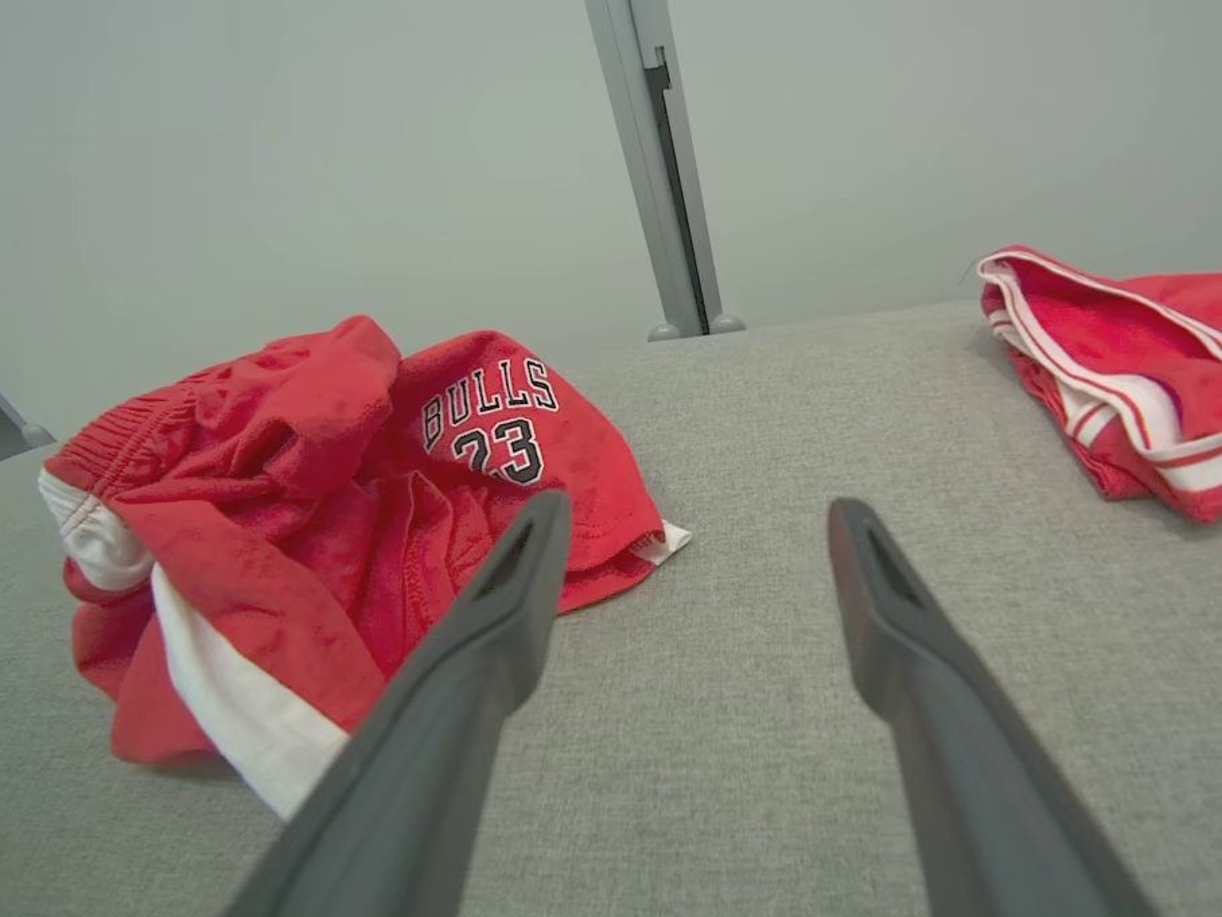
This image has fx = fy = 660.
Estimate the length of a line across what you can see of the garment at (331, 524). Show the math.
True span ~ 20.4 cm
Opposite edges: (93, 683), (557, 374)
Span in the image = sqrt((557 - 93)**2 + (683 - 374)**2) = 557 px
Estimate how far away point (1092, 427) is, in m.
0.249
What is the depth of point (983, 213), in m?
0.619
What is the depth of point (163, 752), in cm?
19.7
